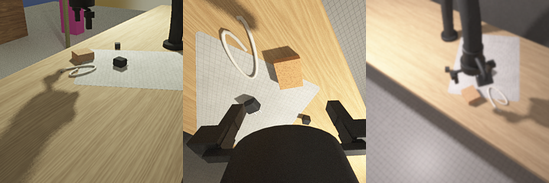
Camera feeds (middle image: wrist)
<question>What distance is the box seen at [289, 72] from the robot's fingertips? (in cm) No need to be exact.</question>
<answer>10 centimetres</answer>
